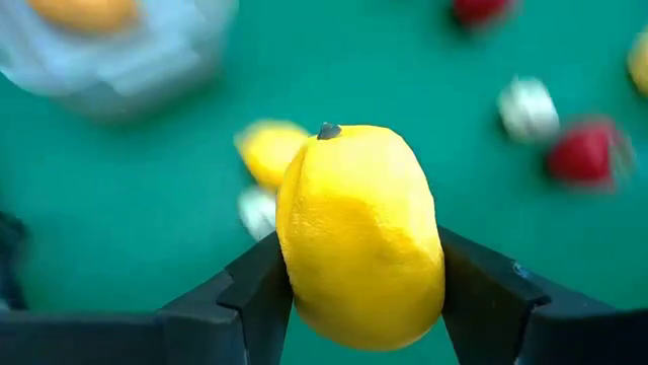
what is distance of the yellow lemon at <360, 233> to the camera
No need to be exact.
3 inches

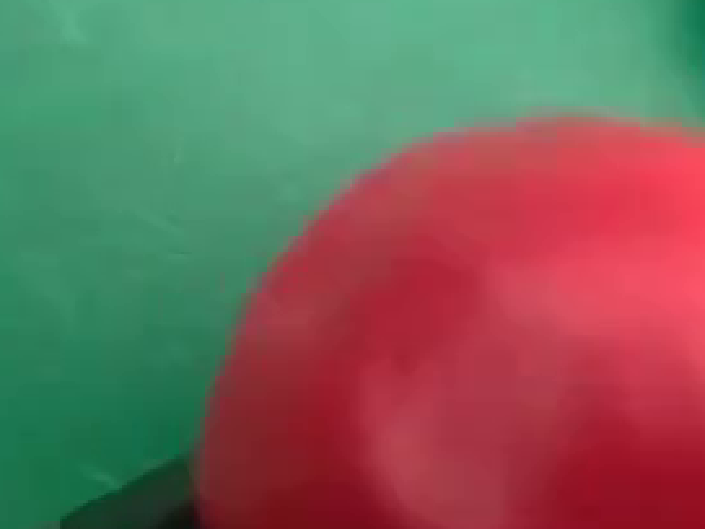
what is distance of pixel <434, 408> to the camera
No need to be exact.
3 inches

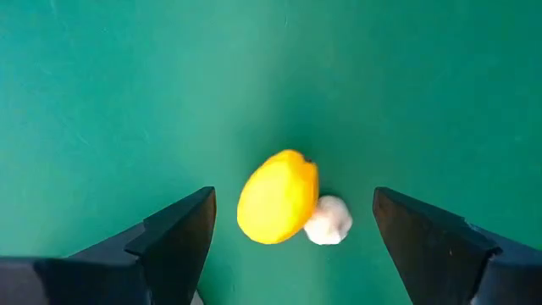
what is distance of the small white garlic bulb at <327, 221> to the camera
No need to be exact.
8 inches

